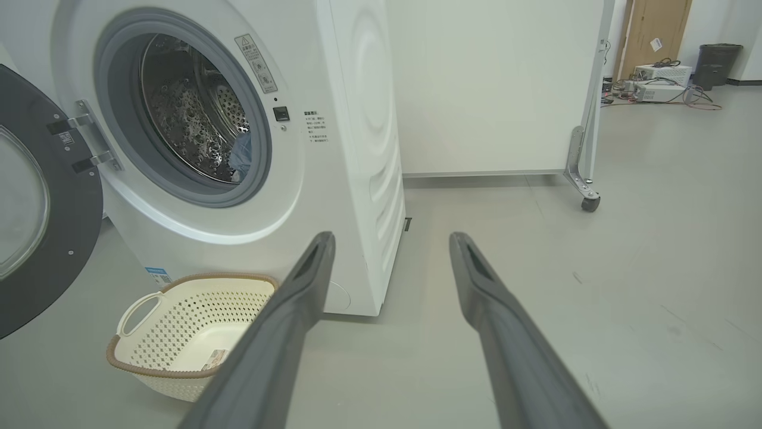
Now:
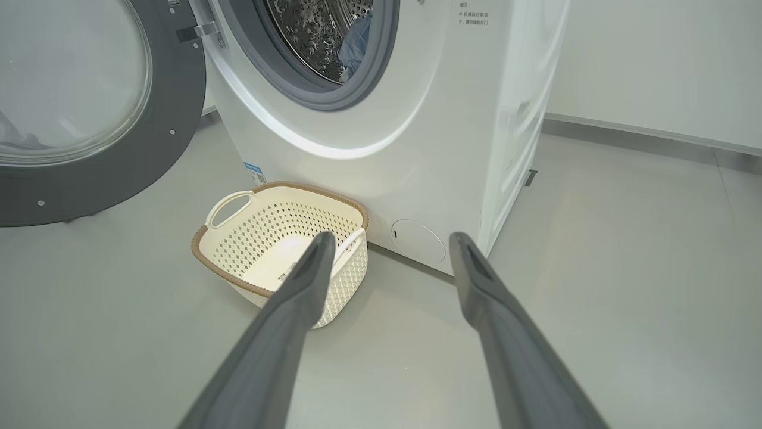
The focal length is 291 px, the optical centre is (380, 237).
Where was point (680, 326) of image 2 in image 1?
[529, 302]
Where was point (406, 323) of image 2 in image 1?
[333, 368]
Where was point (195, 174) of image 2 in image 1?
[86, 290]
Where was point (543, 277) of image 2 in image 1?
[432, 296]
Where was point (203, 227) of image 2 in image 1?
[116, 337]
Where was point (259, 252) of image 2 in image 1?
[180, 346]
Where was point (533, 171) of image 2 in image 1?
[409, 219]
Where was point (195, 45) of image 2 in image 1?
[91, 173]
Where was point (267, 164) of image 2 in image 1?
[171, 264]
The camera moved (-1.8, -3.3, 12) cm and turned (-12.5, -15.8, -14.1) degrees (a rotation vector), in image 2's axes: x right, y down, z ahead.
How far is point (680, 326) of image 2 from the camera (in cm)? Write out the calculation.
In image 1: (529, 302)
Lens distortion: too large to triangulate
Depth ≈ 46.5 cm
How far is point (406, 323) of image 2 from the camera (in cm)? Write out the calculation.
In image 1: (333, 368)
Lens distortion: small
Without the rotation = (333, 368) rotated by (12.5, 15.8, 14.1) degrees = (393, 292)
Parallax in y = 292 - 323 = -31 px
Pixels from centre = 292 - 237 = 55 px
Depth = (focal length × move down - pixels from centre × move ahead) / parallax = (291 × (-3.3) - 55 × 12) / (-31) = (-960.3 - 660) / (-31) = -1620.3 / (-31) = 52.3 cm
